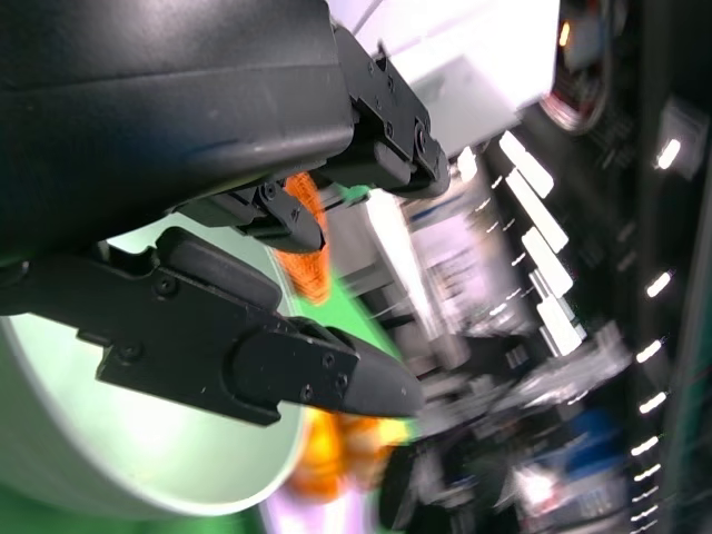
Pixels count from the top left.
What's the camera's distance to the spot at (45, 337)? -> I'd estimate 22.8 centimetres.
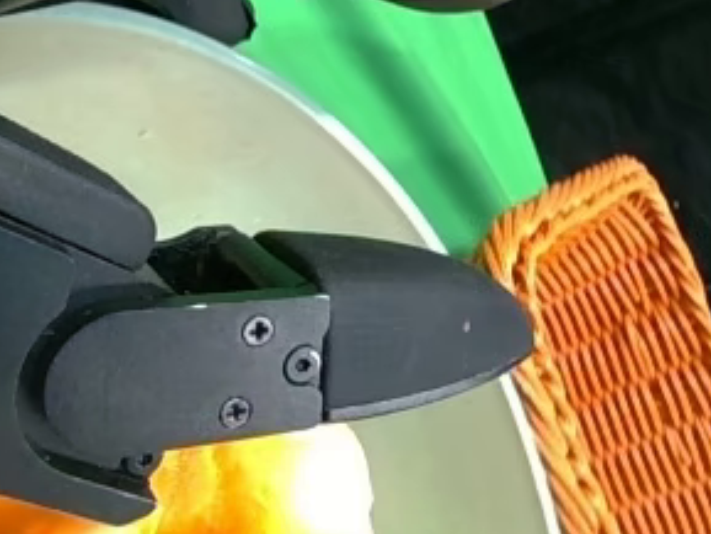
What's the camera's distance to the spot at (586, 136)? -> I'd estimate 84.1 centimetres.
